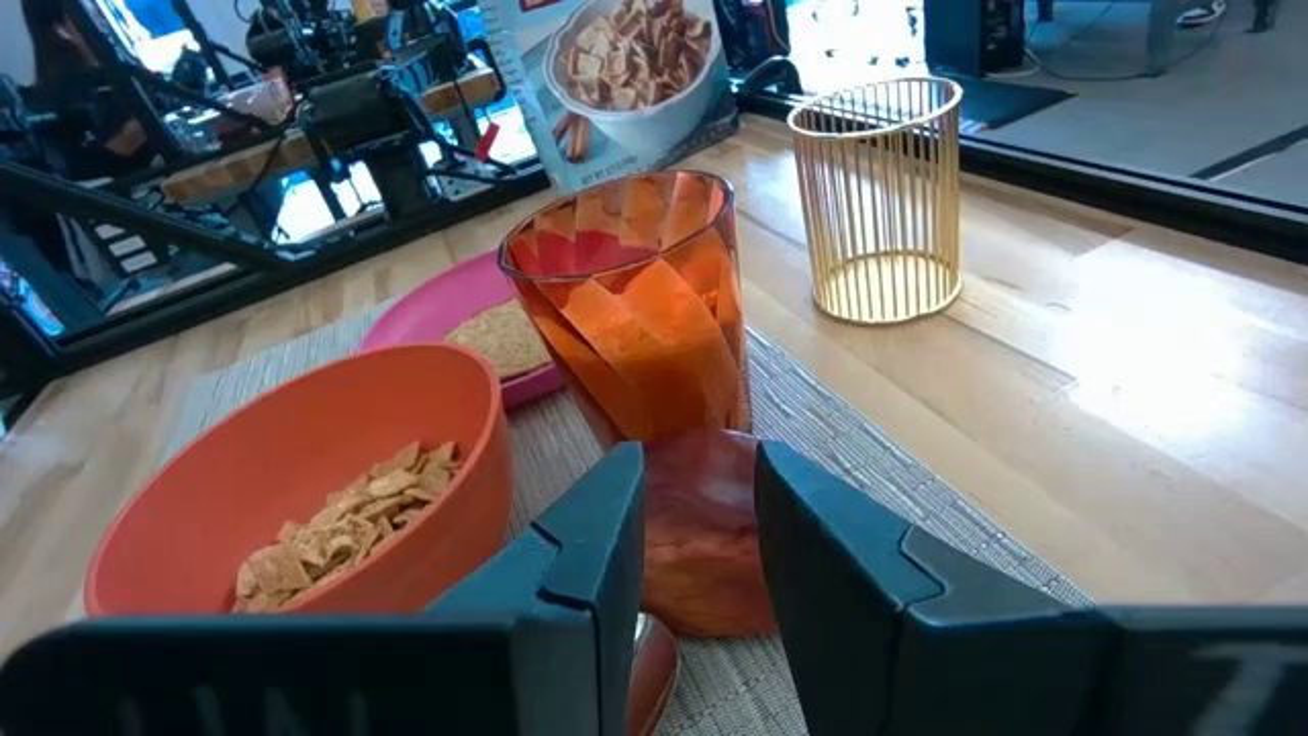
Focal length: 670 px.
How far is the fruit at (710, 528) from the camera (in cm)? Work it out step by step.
Actual size ~ 6.5 cm
Edge pixels: (710, 428), (710, 636)
Size in the image = 636 - 428 = 208 px
Depth = focal length * actual size / size in the image = 670 * 6.5 / 208 = 20.9 cm
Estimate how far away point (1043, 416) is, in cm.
26.6
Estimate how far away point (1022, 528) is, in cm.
22.8
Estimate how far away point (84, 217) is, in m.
0.593
